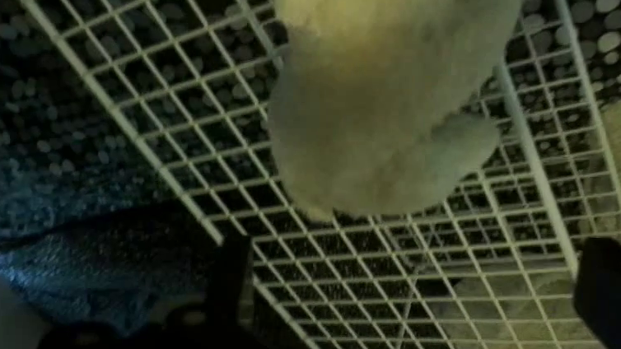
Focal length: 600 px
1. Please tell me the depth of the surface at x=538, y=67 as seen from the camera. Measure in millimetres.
619
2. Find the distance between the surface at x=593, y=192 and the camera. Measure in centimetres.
70.4
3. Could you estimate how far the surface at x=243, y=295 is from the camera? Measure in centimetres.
13.5
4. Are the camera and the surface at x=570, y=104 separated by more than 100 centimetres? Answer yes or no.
no
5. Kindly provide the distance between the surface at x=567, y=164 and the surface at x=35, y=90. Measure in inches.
28.9
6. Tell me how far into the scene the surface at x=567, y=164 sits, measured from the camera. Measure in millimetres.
699
